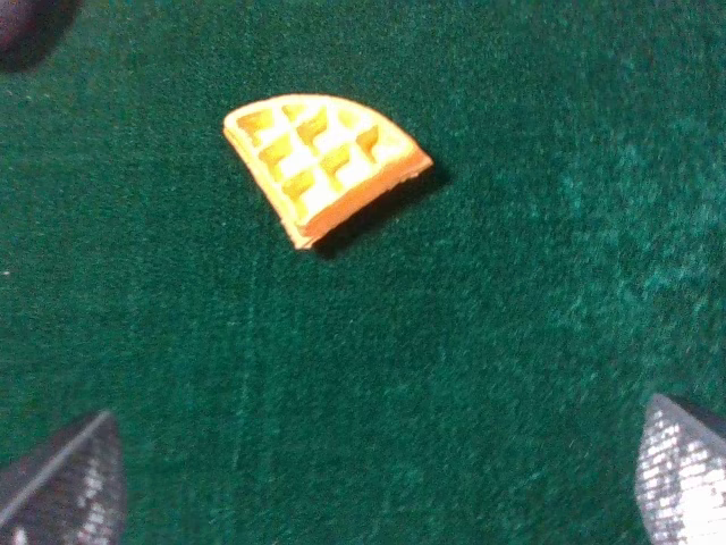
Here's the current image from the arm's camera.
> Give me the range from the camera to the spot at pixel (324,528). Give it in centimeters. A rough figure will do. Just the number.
36
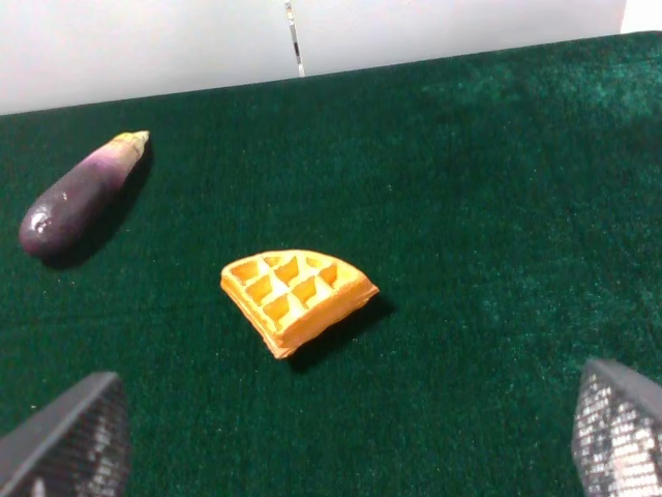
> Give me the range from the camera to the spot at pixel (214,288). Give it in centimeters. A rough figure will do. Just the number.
49
